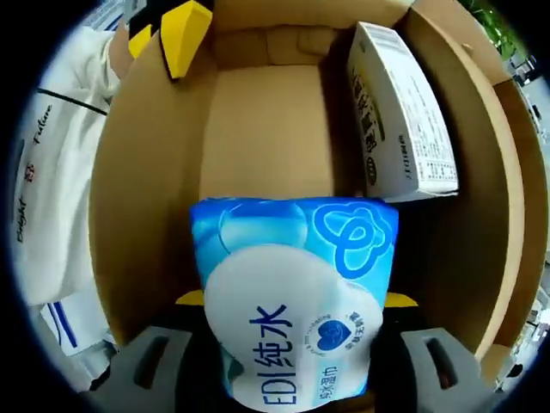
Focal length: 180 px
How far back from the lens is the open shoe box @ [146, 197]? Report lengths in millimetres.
Approximately 67 millimetres
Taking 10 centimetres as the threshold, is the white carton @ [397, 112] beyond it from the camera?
Nope
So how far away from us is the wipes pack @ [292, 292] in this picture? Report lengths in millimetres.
Approximately 61 millimetres
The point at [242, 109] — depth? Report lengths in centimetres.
Approximately 12.3 centimetres
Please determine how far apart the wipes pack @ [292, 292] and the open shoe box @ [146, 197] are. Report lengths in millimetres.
Approximately 79 millimetres
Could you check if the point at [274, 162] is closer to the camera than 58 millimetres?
Nope
